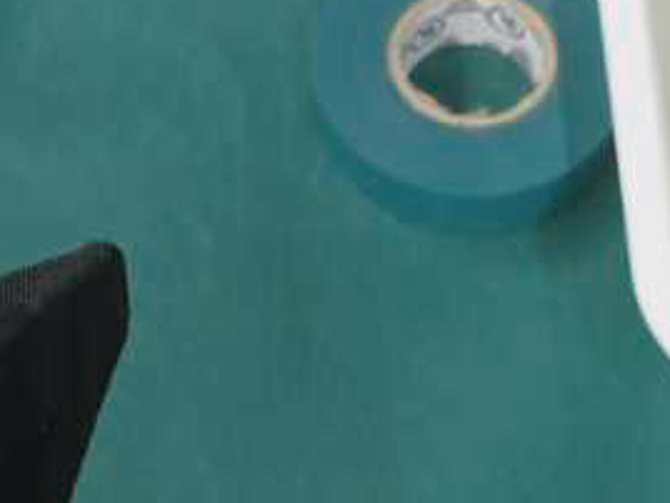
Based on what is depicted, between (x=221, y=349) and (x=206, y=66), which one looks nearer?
(x=221, y=349)

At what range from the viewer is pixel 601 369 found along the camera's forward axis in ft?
1.091

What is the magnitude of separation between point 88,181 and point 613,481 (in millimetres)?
130

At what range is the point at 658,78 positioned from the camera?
0.320 meters

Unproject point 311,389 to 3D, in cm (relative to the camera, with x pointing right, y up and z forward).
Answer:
(-0.5, -2.8, 33.2)

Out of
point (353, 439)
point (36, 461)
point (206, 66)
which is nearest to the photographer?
point (36, 461)

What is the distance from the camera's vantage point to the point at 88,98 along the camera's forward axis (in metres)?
0.366

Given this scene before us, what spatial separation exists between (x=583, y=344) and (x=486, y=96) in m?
0.063

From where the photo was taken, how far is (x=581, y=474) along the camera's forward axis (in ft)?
1.057

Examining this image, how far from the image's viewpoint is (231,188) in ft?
1.164

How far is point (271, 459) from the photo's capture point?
0.325 metres

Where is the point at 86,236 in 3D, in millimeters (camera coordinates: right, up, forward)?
(-53, 3, 350)

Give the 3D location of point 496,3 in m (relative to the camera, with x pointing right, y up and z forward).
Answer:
(0.036, 0.055, 0.359)

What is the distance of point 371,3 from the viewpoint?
0.358m

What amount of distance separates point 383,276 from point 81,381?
203mm

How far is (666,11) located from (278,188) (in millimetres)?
92

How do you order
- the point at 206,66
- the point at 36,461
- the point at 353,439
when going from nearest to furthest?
the point at 36,461, the point at 353,439, the point at 206,66

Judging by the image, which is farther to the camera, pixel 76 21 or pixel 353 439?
pixel 76 21

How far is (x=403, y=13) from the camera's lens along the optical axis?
357mm

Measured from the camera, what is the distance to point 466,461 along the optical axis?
32.4 centimetres

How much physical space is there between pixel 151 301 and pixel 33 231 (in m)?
0.031

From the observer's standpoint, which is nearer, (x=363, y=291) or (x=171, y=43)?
(x=363, y=291)

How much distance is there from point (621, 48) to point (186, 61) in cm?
10.3
